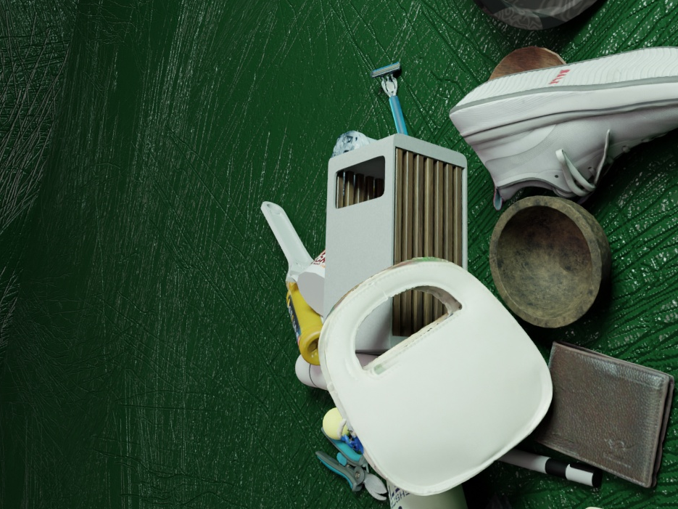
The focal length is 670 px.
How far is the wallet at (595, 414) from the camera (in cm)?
59.1
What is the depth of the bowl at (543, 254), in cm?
62.4
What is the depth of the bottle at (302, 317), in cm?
89.2
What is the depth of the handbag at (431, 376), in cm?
63.4
